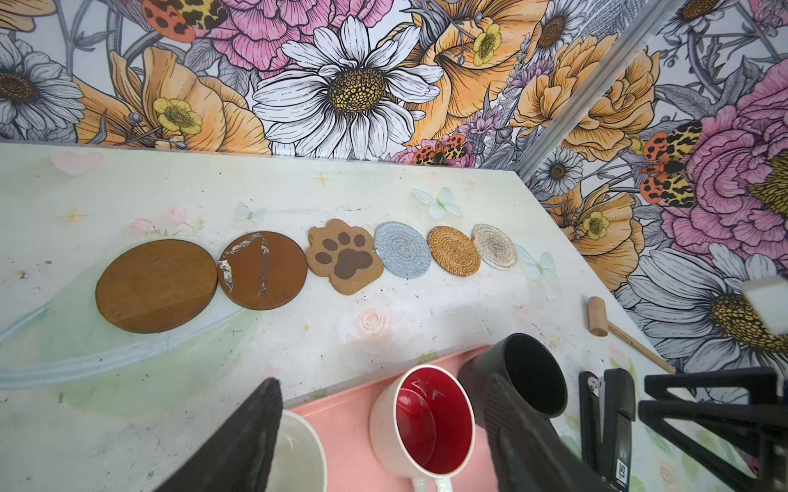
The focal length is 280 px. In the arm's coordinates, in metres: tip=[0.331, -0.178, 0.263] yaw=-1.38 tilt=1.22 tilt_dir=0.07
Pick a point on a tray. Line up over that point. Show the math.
Tray: at (337, 414)
Going straight down, the gripper lands at: (317, 454)
Offset right in the image ≈ 0.032 m
Offset up in the image ≈ 0.045 m
Image right, in the arm's axes = (cos(yaw), sin(yaw)) = (cos(-1.38), sin(-1.38)) = (0.190, -0.982)
Image up, in the arm's axes = (-sin(yaw), cos(yaw)) = (0.982, 0.190)
Move = offset right × image right + offset up × image up = 0.032 × (0.190, -0.982) + 0.045 × (0.982, 0.190) = (0.050, -0.023) m
Target = tip + move = (0.331, -0.178) + (0.050, -0.023) = (0.381, -0.201) m
Distance to move = √(0.050² + (-0.023)²) = 0.055 m
Lined up before moving (within 0.02 m)? 0.055 ≥ 0.02, so no
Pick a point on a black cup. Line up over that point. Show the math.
Black cup: at (518, 357)
Going straight down, the gripper lands at: (317, 454)
Offset right in the image ≈ 0.238 m
Offset up in the image ≈ 0.100 m
Image right, in the arm's axes = (cos(yaw), sin(yaw)) = (cos(-1.38), sin(-1.38)) = (0.190, -0.982)
Image up, in the arm's axes = (-sin(yaw), cos(yaw)) = (0.982, 0.190)
Move = offset right × image right + offset up × image up = 0.238 × (0.190, -0.982) + 0.100 × (0.982, 0.190) = (0.143, -0.215) m
Target = tip + move = (0.331, -0.178) + (0.143, -0.215) = (0.474, -0.393) m
Distance to move = √(0.143² + (-0.215)²) = 0.258 m
Lined up before moving (within 0.02 m)? 0.258 ≥ 0.02, so no
